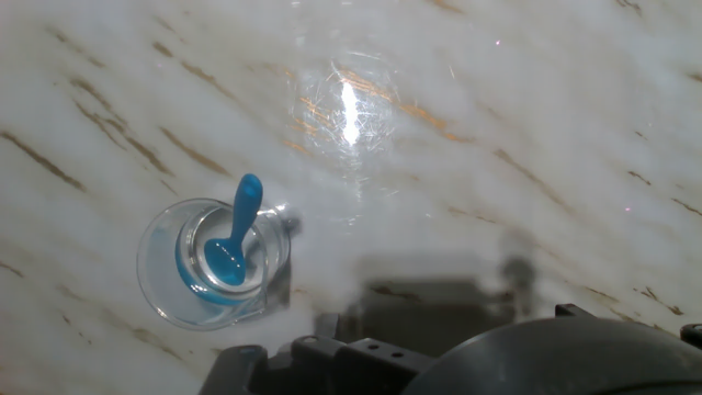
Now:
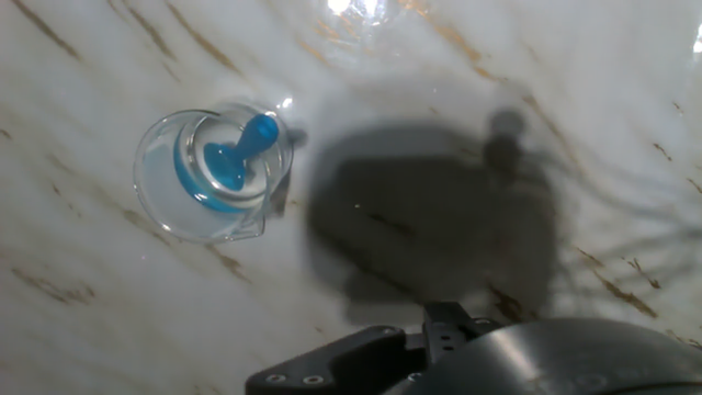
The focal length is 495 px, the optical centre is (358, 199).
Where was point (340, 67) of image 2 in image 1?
[322, 155]
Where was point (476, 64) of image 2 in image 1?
[444, 131]
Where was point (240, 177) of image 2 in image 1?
[241, 270]
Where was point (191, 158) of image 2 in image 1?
[193, 260]
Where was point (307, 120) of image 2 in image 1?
[299, 208]
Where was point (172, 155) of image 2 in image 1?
[174, 255]
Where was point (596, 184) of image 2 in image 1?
[586, 222]
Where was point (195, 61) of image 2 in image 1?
[190, 174]
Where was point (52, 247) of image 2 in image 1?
[63, 380]
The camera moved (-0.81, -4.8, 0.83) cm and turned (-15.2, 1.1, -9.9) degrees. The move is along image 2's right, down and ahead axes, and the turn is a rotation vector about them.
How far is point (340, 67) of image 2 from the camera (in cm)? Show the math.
Match in image 1: (322, 155)
Lens distortion: small
With the camera's turn undone = (322, 155) rotated by (15.2, -1.1, 9.9) degrees = (330, 10)
Shift in y = 10 - 67 = -57 px
Pixels from centre = 10 - 199 = -189 px
Depth = (focal length * move down - pixels from centre * move ahead) / shift = (495 * (-4.8) - (-189) * 0.83) / (-57) = (-2376 - (-156.87)) / (-57) = -2219.13 / (-57) = 38.9 cm
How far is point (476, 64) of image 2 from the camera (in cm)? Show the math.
Match in image 1: (444, 131)
Lens distortion: small
With the camera's turn undone = (444, 131) rotated by (15.2, -1.1, 9.9) degrees = (463, 7)
Shift in y = 7 - 64 = -57 px
Pixels from centre = 7 - 199 = -192 px
Depth = (focal length * move down - pixels from centre * move ahead) / shift = (495 * (-4.8) - (-192) * 0.83) / (-57) = (-2376 - (-159.36)) / (-57) = -2216.64 / (-57) = 38.9 cm
